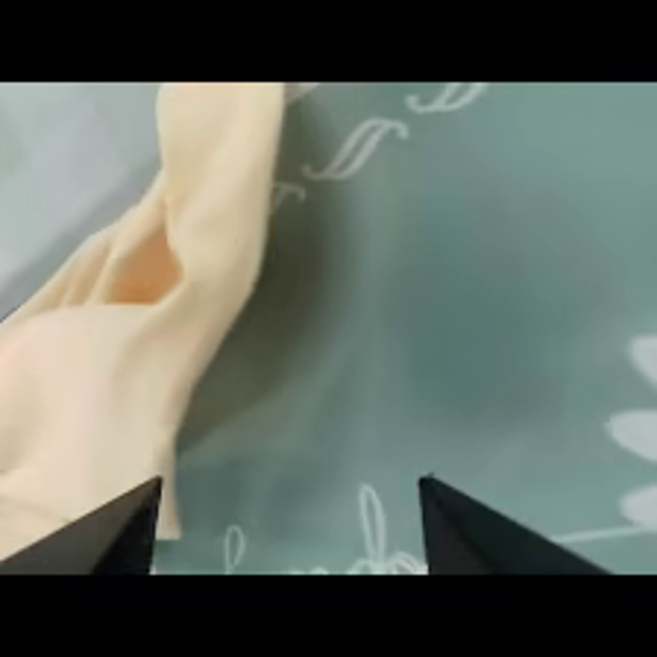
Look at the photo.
farther target (the spot at pixel <505, 400>, the spot at pixel <321, 359>) = The spot at pixel <321, 359>.
the spot at pixel <429, 494> distance to camera = 18.5 cm.
deeper of the spot at pixel <280, 327> and the spot at pixel <274, 541> = The spot at pixel <274, 541>.
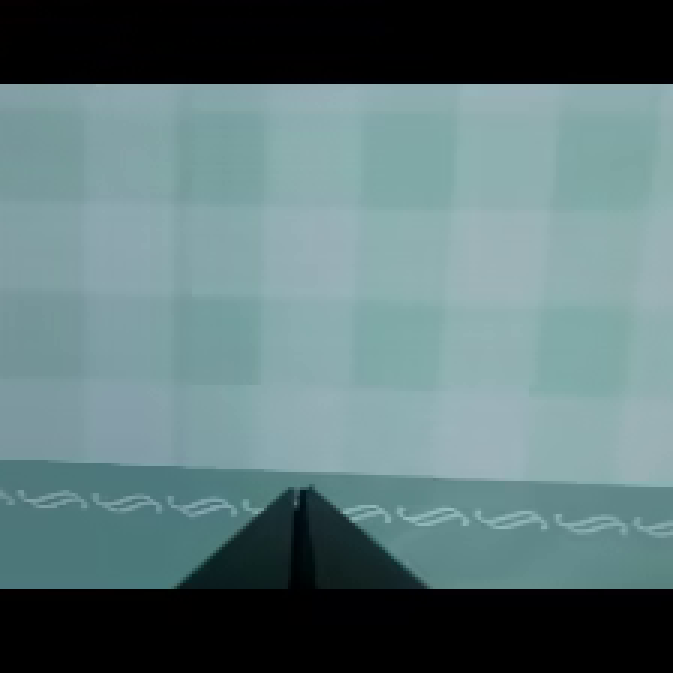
the spot at pixel <479, 548> distance to camera = 33.5 cm.
